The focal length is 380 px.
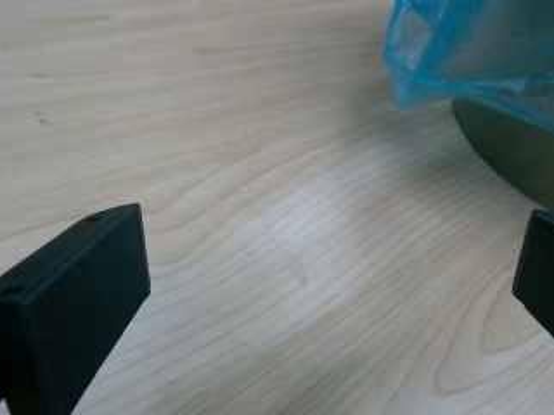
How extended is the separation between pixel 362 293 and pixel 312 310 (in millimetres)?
23

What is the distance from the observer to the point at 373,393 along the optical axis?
12.6 cm

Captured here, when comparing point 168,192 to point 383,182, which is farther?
point 383,182

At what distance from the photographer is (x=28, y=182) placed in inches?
6.26

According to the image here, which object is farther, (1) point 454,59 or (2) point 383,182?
(2) point 383,182

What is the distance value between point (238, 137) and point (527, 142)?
14.9cm

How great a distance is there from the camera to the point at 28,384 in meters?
0.058

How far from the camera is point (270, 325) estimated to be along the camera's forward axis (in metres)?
0.136

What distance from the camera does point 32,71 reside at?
7.97 inches

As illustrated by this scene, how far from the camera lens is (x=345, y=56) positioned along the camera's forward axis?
0.868 feet

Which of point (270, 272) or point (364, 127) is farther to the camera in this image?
point (364, 127)

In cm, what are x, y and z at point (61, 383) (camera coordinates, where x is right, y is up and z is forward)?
(-3.5, -2.8, 6.1)

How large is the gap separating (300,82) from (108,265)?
0.624ft

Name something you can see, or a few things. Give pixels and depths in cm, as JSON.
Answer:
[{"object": "blue bag", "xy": [525, 71], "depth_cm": 14.0}]

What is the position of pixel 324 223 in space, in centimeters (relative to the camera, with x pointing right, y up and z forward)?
(2.2, -0.7, 16.9)

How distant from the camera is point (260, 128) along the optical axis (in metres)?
0.203

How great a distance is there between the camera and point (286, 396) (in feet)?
0.400

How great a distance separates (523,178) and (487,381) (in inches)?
4.60
